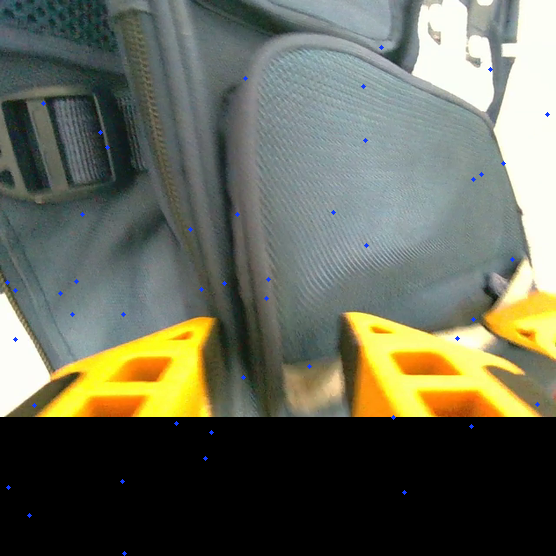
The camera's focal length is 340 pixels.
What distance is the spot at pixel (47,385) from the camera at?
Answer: The depth is 6.0 centimeters.
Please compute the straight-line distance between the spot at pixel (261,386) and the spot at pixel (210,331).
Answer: roughly 2.2 centimeters
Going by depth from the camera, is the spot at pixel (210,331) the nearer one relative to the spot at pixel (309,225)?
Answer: Yes.
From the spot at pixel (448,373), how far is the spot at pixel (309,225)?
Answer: Just about 5.3 centimeters.
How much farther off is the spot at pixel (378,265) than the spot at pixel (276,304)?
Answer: By about 3.7 centimeters.
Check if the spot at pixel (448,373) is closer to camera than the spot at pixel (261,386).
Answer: Yes.
